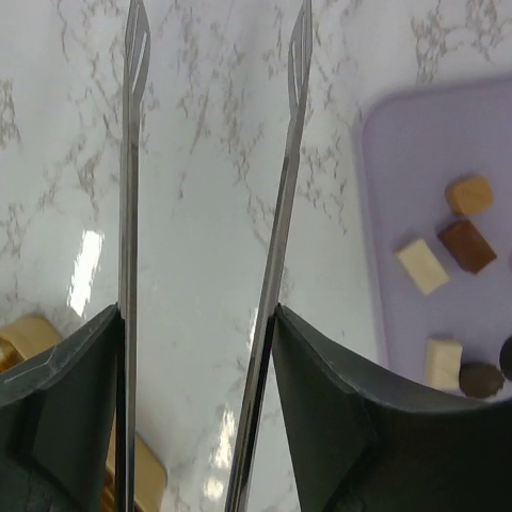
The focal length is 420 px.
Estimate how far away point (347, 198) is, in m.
0.313
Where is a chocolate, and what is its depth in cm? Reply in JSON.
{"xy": [463, 240], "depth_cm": 29.4}
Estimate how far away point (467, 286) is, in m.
0.309
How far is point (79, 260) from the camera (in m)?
0.324
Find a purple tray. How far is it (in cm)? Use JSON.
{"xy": [428, 138], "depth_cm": 30.5}
